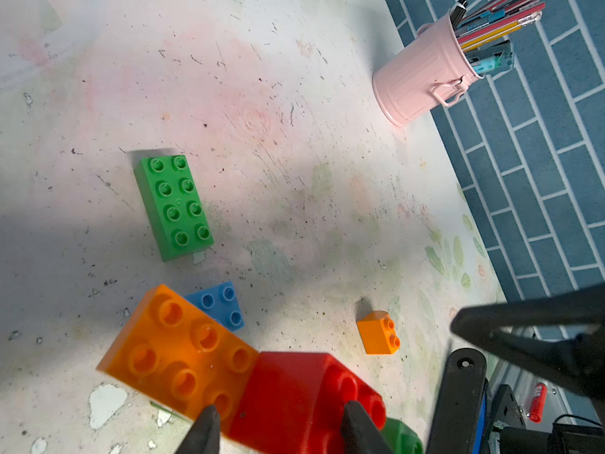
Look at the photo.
1. Does the gap between the lens and pixel (224, 371) exceed 50 mm?
Yes
2. Could you estimate how much farther pixel (118, 224) is from the camera than pixel (82, 417)? In millimeters, please.
37 mm
3. Which is farther out, pixel (334, 63) or pixel (173, 207)?
Pixel (334, 63)
4. What's the z-distance of pixel (4, 425) from the camera? In millimeters, please.
135 mm
5. What distance separates pixel (178, 65) from the camera? In millimeters, please.
254 mm
